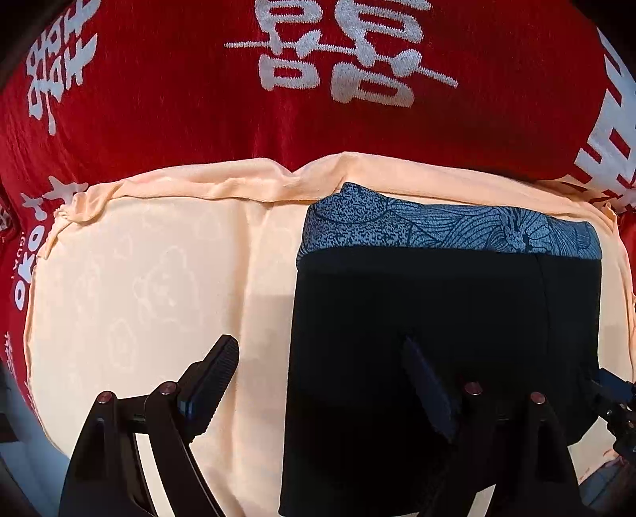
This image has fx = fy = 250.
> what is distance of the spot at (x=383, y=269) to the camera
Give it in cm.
around 12.9 cm
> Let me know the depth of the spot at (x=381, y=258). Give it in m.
around 0.132 m
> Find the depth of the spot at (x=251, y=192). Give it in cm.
around 22.7 cm
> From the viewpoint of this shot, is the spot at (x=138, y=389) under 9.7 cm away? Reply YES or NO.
NO
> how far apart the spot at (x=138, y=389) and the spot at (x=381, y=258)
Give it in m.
around 0.246 m
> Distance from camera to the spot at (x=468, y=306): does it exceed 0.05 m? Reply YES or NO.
YES
